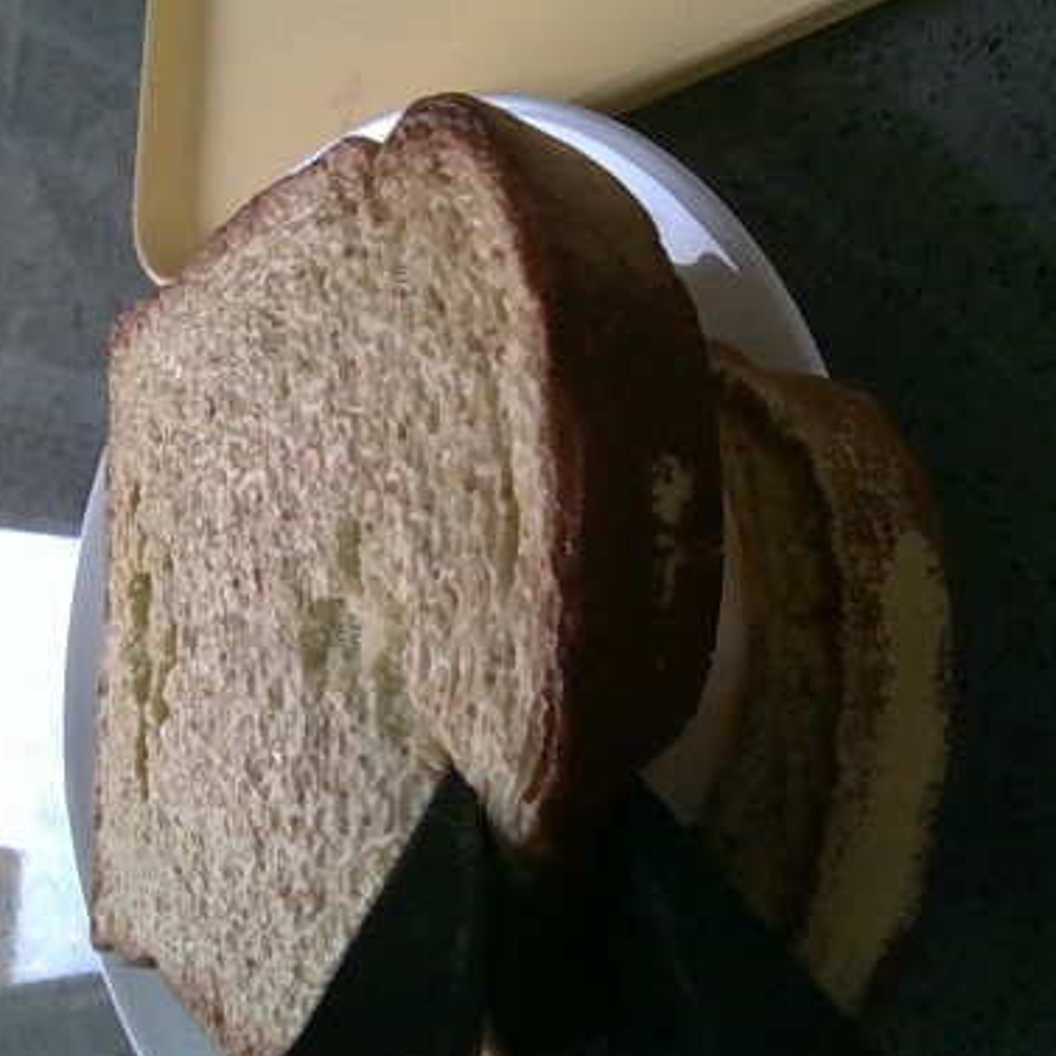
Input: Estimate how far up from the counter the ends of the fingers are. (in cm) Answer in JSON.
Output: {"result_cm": 7.9}
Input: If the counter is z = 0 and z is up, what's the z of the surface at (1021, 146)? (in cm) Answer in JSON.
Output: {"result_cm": 0.0}
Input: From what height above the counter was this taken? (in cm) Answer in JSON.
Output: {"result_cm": 15.8}
